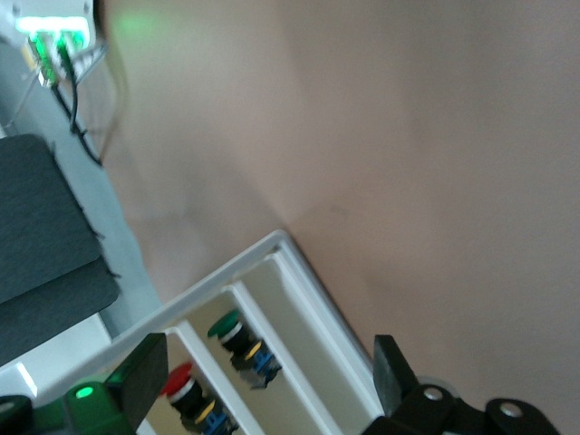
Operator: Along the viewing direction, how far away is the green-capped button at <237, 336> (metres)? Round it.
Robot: 0.35 m
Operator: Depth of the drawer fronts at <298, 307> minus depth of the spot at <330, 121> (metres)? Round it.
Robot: 0.09 m
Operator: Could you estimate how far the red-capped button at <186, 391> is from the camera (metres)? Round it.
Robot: 0.31 m
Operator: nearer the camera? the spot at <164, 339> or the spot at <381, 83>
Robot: the spot at <164, 339>
